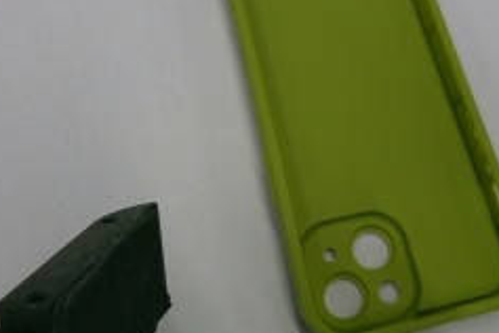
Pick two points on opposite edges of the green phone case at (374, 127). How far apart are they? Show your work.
True span ≈ 7.8 cm
Edges: (264, 152), (475, 105)
Apparent span = √((475 - 264)² + (152 - 105)²) = 216 px
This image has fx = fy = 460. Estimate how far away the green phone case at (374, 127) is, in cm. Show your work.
Distance = focal length × true span / apparent span = 460 × 7.8 / 216 = 16.6 cm
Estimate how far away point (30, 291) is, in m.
0.06
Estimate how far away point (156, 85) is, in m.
0.16
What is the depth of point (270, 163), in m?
0.15
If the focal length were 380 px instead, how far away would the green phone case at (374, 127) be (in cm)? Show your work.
Distance = focal length × true span / apparent span = 380 × 7.8 / 216 = 13.7 cm
